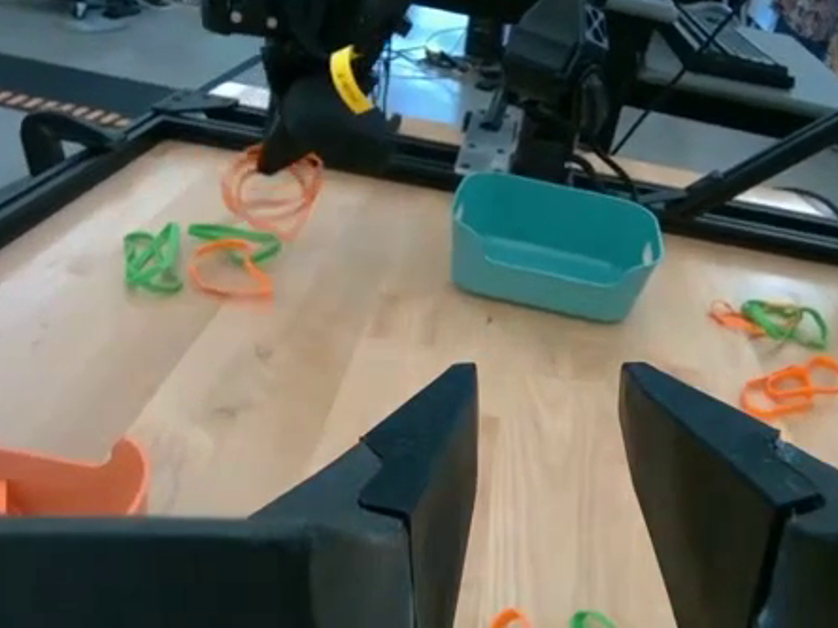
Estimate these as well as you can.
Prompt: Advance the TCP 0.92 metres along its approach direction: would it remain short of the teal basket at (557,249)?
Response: no

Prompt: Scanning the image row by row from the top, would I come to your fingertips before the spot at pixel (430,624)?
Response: Yes.

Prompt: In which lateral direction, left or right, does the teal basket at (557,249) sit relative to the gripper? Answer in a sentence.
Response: To line up with the teal basket at (557,249), the gripper must shift right.

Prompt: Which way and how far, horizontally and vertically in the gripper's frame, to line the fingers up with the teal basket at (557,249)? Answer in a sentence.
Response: To line the gripper up with the teal basket at (557,249) in its own frame, it should move 0.042 metres to the right and 0.085 metres down.

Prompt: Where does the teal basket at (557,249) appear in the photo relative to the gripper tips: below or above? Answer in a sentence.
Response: In the photo, the teal basket at (557,249) is above the gripper tips.

